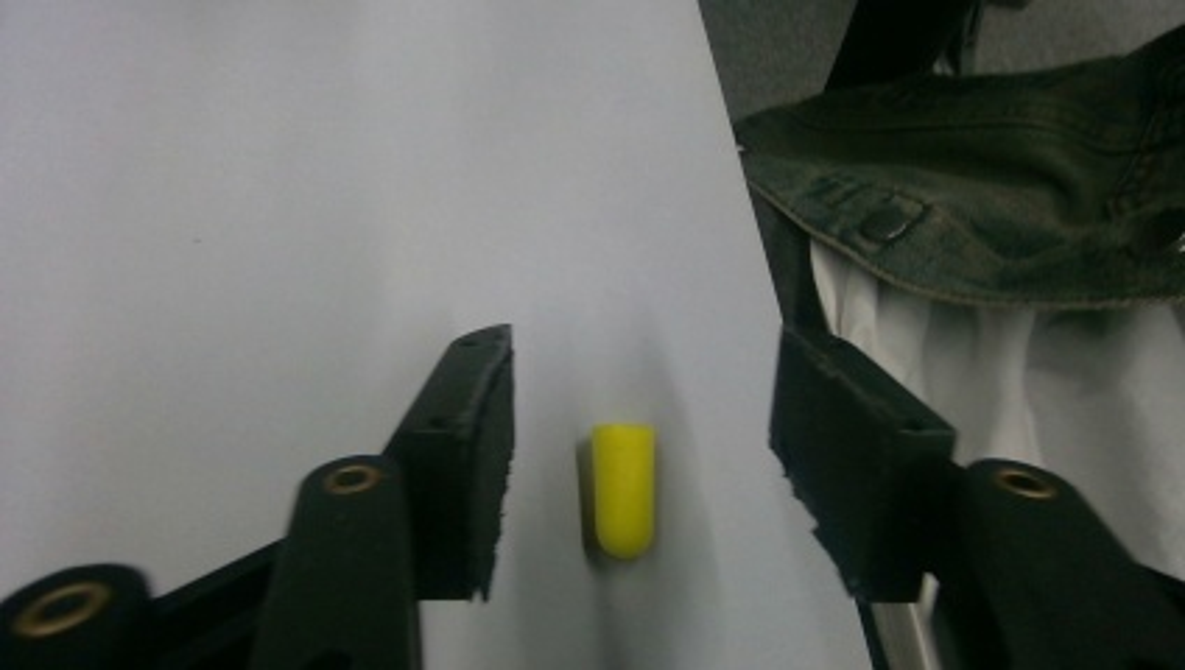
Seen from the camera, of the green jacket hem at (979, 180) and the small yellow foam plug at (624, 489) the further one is the green jacket hem.
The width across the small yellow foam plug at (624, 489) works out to 1.2 cm.
